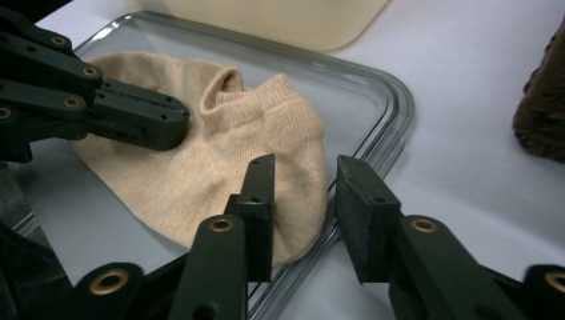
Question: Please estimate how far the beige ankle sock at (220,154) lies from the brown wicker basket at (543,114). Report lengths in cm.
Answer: 12

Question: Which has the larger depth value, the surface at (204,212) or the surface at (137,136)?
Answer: surface at (137,136)

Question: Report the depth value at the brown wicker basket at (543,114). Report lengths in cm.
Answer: 10

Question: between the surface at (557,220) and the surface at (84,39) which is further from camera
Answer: surface at (84,39)

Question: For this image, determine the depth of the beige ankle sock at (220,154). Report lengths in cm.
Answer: 12

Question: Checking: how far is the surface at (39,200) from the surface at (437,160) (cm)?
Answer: 22

